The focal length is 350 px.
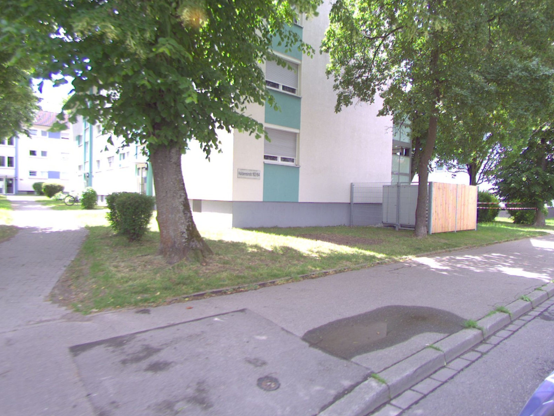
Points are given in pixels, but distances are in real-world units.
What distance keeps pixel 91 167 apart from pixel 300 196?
2162cm

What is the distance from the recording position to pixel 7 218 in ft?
40.6

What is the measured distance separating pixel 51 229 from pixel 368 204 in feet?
42.4

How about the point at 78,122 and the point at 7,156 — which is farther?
the point at 7,156

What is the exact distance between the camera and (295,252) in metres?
8.07

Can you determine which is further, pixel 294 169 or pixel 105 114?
pixel 294 169

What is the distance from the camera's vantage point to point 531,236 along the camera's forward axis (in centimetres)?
1481

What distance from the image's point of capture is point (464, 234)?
13194 millimetres

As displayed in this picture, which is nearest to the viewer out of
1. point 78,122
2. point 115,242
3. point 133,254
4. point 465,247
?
point 78,122

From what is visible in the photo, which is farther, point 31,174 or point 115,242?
point 31,174

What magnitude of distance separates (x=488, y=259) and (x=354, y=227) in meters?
5.66

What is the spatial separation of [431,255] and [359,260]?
2.51 m

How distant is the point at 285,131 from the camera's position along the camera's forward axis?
530 inches

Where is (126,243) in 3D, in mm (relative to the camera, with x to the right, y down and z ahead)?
(-3548, 795, 8252)

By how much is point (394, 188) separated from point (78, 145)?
29.6 metres

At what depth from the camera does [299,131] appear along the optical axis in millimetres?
13781

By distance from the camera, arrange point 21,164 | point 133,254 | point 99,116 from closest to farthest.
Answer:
point 99,116, point 133,254, point 21,164

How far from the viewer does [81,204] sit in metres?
18.2

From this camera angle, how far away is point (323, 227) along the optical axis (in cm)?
1350

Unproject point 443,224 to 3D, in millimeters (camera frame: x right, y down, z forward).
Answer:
(6431, 623, 13555)

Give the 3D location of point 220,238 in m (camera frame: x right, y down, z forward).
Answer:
(-1.51, 0.78, 9.28)

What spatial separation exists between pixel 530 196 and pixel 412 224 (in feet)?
41.6

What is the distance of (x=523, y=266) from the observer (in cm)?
811
